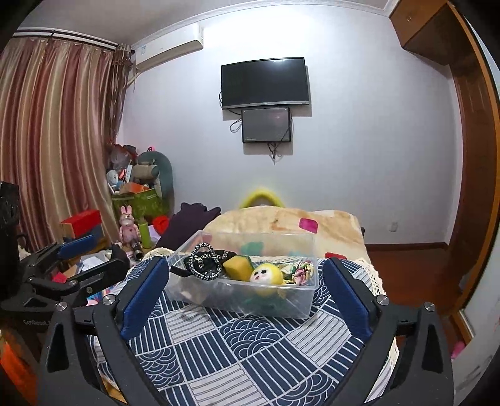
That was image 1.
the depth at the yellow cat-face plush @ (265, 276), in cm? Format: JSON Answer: {"value_cm": 21.5}
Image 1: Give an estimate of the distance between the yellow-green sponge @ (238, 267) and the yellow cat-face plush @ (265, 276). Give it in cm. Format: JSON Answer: {"value_cm": 4.0}
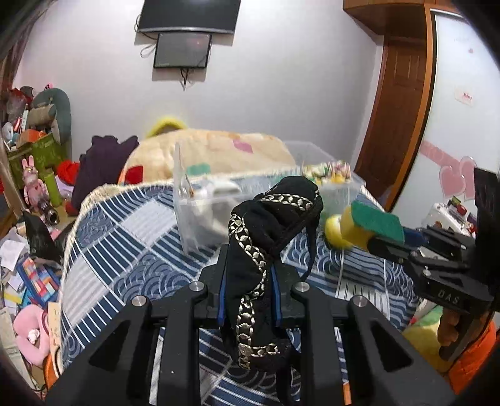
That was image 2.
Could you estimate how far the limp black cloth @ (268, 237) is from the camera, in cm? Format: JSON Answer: {"value_cm": 10.3}
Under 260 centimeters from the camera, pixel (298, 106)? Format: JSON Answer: {"value": true}
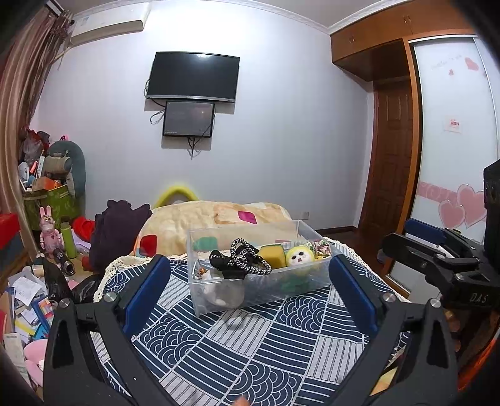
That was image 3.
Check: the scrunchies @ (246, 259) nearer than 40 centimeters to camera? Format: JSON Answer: {"value": true}
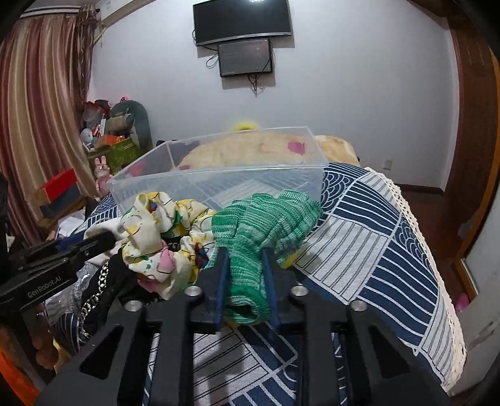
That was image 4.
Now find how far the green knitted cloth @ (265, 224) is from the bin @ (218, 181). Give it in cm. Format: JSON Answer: {"value_cm": 6.0}
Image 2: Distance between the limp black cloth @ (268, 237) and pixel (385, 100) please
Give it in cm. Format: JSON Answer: {"value_cm": 230.1}
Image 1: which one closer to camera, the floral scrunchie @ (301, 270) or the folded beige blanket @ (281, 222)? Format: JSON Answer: {"value": "floral scrunchie"}
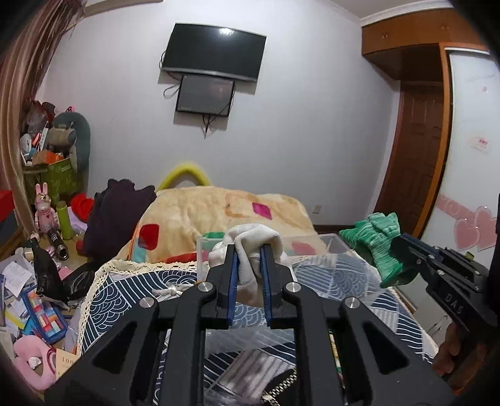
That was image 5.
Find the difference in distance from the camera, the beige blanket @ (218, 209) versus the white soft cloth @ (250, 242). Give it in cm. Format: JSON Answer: {"value_cm": 57.5}
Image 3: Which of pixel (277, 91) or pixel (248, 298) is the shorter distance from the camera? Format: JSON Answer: {"value": "pixel (248, 298)"}
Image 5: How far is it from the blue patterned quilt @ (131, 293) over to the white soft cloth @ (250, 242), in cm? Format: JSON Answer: {"value_cm": 24.0}
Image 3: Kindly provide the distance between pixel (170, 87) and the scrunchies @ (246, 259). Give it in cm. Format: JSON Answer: {"value_cm": 145.0}
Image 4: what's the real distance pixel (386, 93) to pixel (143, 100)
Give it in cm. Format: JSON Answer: {"value_cm": 180.5}
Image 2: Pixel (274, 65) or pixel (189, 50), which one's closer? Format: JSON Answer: {"value": "pixel (189, 50)"}
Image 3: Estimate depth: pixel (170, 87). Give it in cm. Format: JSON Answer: {"value_cm": 117.7}
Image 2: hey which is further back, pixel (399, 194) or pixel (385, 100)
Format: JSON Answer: {"value": "pixel (385, 100)"}
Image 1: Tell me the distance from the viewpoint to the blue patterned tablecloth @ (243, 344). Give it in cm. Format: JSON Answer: {"value_cm": 18.4}
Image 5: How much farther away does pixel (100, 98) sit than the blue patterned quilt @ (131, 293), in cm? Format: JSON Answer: {"value_cm": 75.2}
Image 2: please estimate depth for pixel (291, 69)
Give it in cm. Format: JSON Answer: {"value_cm": 129.4}
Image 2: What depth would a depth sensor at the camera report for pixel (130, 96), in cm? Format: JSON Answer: {"value_cm": 105.8}
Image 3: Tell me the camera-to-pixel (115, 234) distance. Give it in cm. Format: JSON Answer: {"value_cm": 60.2}
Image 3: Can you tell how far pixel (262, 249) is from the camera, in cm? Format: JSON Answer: {"value_cm": 29.5}
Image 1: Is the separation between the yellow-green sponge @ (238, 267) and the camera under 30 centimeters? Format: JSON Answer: {"value": true}
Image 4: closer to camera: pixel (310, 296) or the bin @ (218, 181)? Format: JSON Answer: {"value": "pixel (310, 296)"}
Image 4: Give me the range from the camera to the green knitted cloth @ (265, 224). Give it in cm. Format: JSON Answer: {"value_cm": 10.8}
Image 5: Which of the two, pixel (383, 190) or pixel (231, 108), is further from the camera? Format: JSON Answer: {"value": "pixel (383, 190)"}
